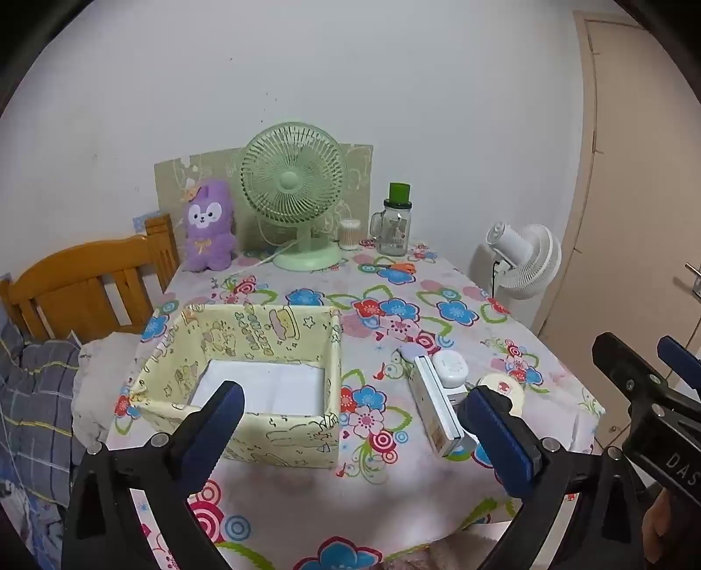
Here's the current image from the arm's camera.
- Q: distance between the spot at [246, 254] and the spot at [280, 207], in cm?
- It comes to 24.3 cm.
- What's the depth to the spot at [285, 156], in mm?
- The spot at [285, 156] sits about 428 mm away.
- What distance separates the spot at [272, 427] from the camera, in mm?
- 184 mm from the camera.
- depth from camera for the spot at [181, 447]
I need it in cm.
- I'd estimate 6.1 cm.
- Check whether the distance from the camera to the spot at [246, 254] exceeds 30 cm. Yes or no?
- yes
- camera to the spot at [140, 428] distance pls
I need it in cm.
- About 23.5 cm from the camera.
